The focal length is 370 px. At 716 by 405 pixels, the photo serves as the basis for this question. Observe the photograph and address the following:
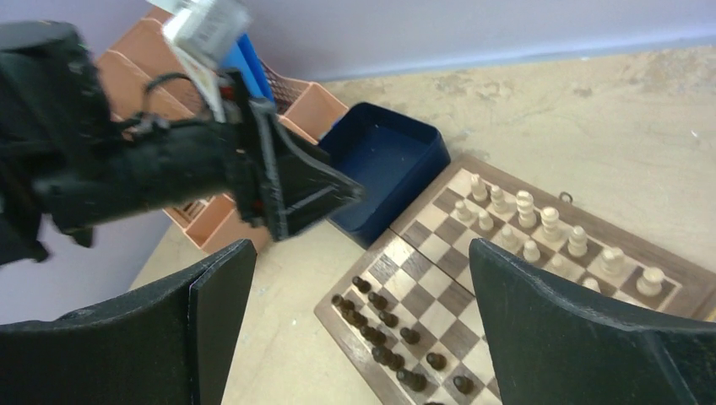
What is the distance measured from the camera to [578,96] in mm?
489

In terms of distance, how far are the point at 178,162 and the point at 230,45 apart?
80 mm

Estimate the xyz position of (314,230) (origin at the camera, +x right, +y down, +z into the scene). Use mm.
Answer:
(-78, 34, 570)

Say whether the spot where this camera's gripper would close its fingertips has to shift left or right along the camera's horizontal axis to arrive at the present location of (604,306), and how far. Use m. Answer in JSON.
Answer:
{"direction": "right", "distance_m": 0.054}

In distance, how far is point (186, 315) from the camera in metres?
0.093

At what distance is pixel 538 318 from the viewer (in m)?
0.091

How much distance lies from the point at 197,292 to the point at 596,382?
3.70 inches

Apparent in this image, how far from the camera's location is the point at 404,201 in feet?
1.577

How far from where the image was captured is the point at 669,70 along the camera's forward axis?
45.2 cm

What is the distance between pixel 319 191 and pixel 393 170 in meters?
0.300

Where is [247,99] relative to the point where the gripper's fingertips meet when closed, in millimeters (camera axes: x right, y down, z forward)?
(-70, -82, 74)

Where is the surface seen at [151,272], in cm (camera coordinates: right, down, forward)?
(-40.9, 12.2, 69.8)

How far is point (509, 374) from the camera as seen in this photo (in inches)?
4.29

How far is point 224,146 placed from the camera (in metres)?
0.235

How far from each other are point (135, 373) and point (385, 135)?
56.5 centimetres

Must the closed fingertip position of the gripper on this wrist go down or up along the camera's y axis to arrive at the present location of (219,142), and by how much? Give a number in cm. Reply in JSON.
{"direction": "up", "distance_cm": 5.8}

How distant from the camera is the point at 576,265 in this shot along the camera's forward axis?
0.357 meters

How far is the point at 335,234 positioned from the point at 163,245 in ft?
1.322

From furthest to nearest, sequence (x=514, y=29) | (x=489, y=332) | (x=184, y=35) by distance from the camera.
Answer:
(x=514, y=29), (x=184, y=35), (x=489, y=332)

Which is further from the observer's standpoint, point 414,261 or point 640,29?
point 640,29

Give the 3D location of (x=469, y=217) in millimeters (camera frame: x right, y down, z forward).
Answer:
(123, 10, 434)

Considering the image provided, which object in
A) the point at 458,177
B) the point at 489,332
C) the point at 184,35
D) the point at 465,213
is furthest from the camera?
the point at 458,177

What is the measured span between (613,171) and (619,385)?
1.420ft

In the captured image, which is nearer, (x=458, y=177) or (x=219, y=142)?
(x=219, y=142)

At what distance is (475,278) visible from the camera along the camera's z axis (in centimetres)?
14.2

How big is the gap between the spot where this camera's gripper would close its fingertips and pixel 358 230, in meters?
0.309

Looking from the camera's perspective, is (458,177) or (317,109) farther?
(317,109)
